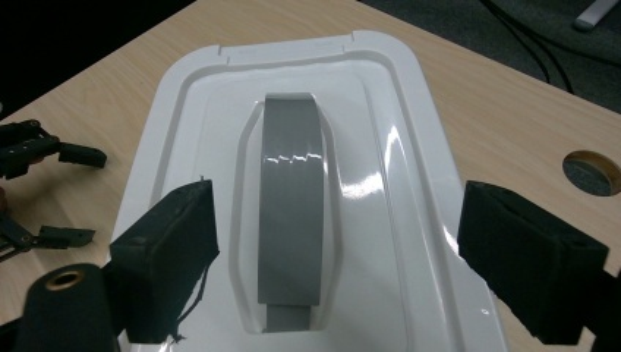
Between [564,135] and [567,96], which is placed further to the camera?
[567,96]

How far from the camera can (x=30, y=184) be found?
1.106 ft

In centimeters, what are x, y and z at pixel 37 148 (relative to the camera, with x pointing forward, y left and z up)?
(29.3, 25.3, 2.5)

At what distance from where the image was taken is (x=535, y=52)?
1239mm

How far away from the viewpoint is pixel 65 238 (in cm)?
27.1

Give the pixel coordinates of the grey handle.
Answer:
(292, 198)

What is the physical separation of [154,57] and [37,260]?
276mm

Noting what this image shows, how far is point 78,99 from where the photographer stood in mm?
398

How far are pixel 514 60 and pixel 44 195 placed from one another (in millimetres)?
1474

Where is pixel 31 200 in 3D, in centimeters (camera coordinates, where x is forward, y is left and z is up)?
(32.6, 28.8, -2.5)

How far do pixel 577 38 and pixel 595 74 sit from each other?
191mm

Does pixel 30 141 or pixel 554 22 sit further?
pixel 554 22

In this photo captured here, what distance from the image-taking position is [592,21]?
1.246m

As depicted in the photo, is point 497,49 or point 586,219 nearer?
point 586,219

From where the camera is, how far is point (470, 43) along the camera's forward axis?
129.4 cm

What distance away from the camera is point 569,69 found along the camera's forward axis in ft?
3.878

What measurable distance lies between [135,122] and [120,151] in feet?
0.135

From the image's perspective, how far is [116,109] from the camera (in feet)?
1.255
